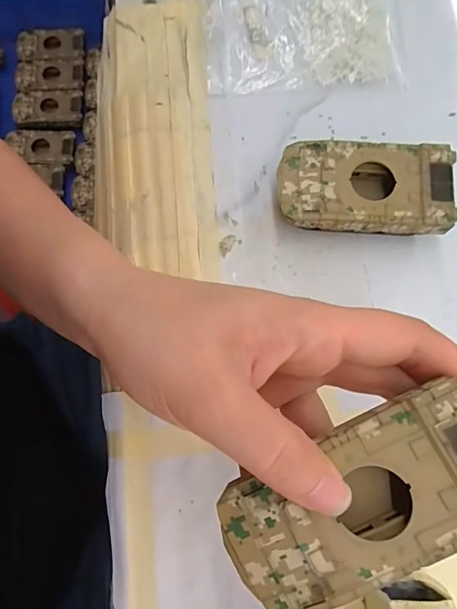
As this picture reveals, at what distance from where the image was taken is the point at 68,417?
354 mm

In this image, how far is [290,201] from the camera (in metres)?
0.247

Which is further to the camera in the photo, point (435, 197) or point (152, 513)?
point (435, 197)

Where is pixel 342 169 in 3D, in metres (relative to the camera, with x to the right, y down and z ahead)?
(0.063, -0.075, 0.251)

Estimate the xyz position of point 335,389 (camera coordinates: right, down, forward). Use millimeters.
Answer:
(44, 36, 174)

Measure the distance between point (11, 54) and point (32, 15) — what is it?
0.080 metres

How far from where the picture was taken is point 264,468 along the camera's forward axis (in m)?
0.123

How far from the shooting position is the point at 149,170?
26.2 cm

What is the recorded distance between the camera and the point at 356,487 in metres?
0.157

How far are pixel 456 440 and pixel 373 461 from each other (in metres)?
0.027

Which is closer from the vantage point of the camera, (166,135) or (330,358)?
(330,358)

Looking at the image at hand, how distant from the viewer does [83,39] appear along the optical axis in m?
0.607

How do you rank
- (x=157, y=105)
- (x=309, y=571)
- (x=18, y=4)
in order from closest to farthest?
(x=309, y=571) < (x=157, y=105) < (x=18, y=4)

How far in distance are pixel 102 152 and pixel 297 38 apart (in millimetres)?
149

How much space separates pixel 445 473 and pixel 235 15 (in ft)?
0.989

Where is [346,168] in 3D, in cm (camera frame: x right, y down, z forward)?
(6.6, -7.6, 25.2)

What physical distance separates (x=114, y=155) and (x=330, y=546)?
0.243 meters

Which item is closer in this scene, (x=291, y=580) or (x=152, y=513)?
(x=291, y=580)

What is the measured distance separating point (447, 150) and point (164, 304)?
0.205m

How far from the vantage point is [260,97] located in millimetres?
288

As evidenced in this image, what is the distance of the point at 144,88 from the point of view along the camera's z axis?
0.907ft

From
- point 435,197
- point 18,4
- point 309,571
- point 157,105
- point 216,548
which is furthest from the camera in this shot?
point 18,4

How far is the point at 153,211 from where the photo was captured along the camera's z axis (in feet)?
0.847
